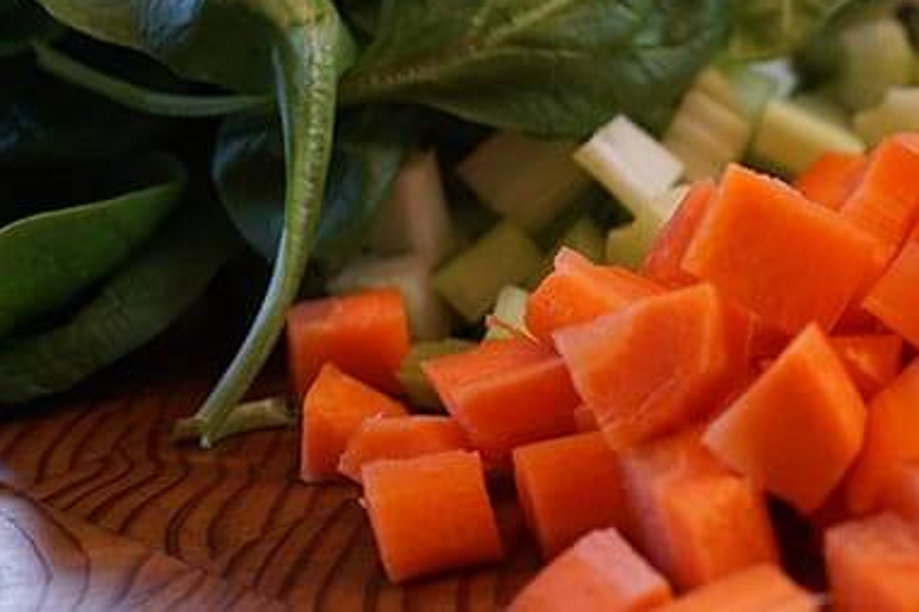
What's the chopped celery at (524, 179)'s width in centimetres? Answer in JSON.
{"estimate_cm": 0.8}
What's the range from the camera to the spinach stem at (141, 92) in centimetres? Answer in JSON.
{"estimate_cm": 21.9}
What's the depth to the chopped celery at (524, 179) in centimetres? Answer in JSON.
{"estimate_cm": 23.6}
